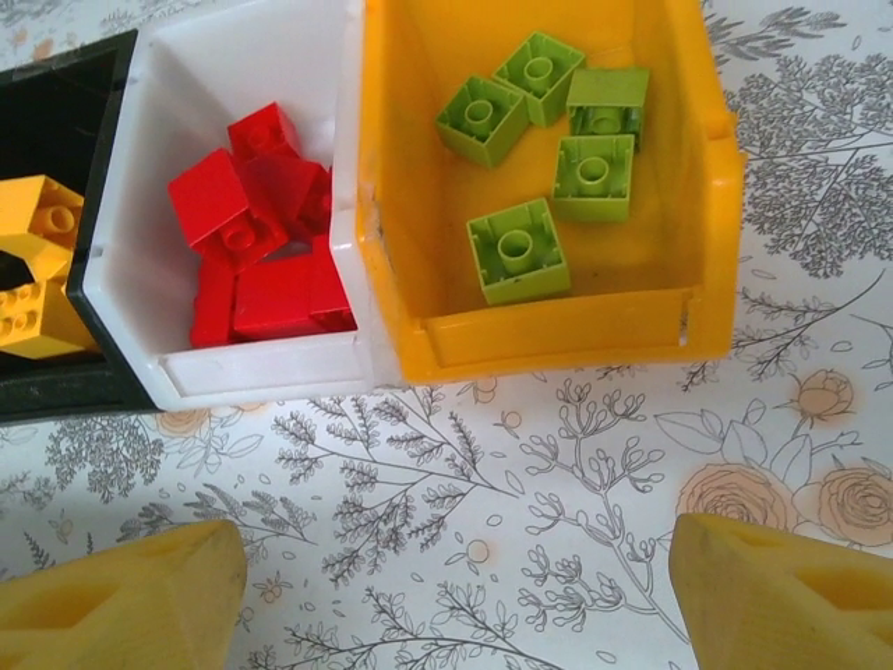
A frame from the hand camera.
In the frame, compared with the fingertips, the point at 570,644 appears lower.
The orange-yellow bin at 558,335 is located 115 mm from the end effector's fingertips.
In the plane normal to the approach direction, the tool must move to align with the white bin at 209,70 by 122 mm to the left and 77 mm up.
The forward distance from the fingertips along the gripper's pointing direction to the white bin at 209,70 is 238 mm.
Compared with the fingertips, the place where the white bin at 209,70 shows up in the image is higher.
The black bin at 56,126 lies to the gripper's left.
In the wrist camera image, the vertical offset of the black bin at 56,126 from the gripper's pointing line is 49 mm up.
